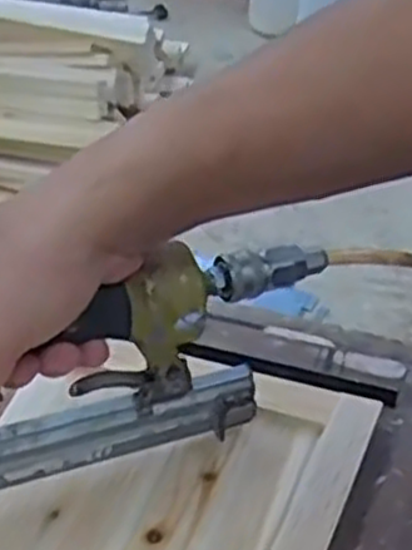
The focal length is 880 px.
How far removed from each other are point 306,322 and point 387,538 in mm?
176

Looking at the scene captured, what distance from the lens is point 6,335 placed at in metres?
0.370

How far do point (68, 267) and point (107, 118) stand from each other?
0.348 m

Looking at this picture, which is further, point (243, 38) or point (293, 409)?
point (243, 38)

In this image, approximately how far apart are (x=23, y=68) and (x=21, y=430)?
0.346 metres

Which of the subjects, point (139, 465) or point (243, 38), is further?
point (243, 38)

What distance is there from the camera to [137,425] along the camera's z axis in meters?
0.479

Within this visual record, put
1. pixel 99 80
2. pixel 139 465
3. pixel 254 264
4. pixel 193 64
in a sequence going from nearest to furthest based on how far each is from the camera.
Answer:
pixel 254 264 → pixel 139 465 → pixel 99 80 → pixel 193 64

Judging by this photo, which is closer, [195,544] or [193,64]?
[195,544]

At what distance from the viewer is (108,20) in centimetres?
77.1

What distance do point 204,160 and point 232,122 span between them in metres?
0.019

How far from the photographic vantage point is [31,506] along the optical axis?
0.481 metres

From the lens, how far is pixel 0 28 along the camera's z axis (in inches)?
29.63

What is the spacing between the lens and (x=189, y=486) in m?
0.493

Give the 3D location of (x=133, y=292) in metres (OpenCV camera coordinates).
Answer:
(-0.034, 0.009, 0.414)

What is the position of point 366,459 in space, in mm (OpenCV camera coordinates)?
(96, 110, 516)

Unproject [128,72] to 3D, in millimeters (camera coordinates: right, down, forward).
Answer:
(-62, -161, 724)

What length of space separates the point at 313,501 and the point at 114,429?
0.118 m

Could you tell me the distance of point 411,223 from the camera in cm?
70.4

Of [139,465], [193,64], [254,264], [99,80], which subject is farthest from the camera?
[193,64]

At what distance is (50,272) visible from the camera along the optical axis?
366 millimetres

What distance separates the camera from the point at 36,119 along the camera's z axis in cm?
68.4

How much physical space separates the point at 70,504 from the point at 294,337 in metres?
0.191
